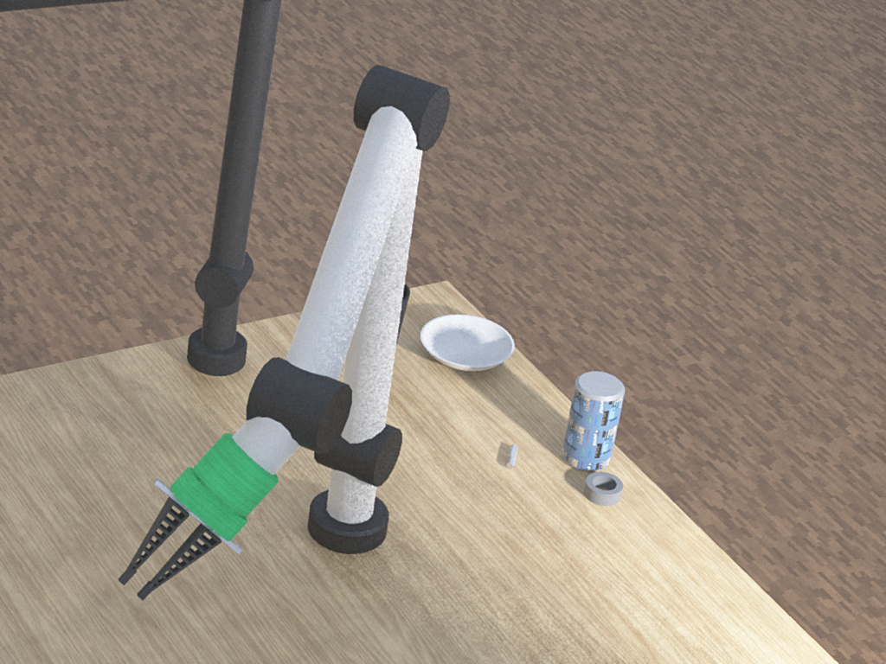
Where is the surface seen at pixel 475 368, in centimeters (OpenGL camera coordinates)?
(4.5, -5.1, -336.7)

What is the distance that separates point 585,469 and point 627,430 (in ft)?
5.575

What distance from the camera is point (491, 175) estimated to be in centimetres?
573.0

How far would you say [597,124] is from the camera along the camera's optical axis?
19.737ft

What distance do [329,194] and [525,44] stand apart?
1.009m

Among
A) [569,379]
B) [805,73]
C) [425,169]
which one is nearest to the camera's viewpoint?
[569,379]

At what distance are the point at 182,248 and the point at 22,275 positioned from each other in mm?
363

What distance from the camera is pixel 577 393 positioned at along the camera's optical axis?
10.453ft

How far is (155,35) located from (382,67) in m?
3.472

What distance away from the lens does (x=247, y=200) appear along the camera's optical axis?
3.182 metres

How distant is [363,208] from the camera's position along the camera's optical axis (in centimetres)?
260.9

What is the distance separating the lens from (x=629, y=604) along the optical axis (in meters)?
3.013

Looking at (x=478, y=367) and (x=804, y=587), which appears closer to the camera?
(x=478, y=367)

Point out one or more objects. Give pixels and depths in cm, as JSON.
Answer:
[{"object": "can", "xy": [593, 421], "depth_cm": 318.8}, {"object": "battery", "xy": [511, 456], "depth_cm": 322.5}]

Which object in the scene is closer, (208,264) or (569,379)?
(208,264)

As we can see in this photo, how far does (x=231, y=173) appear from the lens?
10.349ft

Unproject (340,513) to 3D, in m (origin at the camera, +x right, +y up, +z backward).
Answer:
(-0.126, -0.224, -3.014)

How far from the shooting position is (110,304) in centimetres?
505.7
